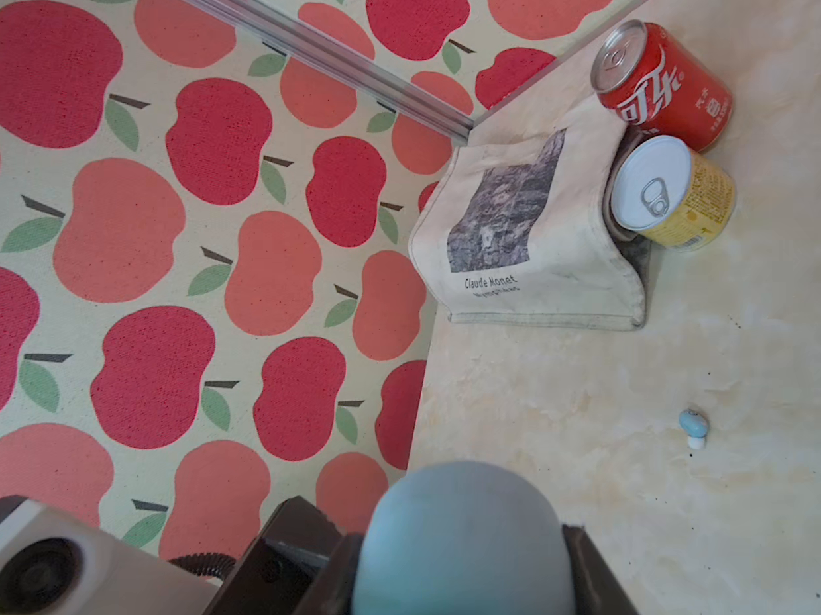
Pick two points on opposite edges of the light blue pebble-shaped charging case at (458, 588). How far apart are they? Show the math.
Actual size ≈ 4.0 cm
Endpoints: (353, 588), (574, 588)
Size in pixels = 574 − 353 = 221 px
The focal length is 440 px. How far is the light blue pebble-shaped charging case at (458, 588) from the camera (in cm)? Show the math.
Distance = focal length × actual size ÷ size in pixels = 440 × 4.0 ÷ 221 = 8.0 cm
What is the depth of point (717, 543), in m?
0.32
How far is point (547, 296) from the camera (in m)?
0.49
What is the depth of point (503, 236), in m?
0.50
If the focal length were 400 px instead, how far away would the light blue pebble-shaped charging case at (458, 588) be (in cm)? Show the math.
Distance = focal length × actual size ÷ size in pixels = 400 × 4.0 ÷ 221 = 7.2 cm
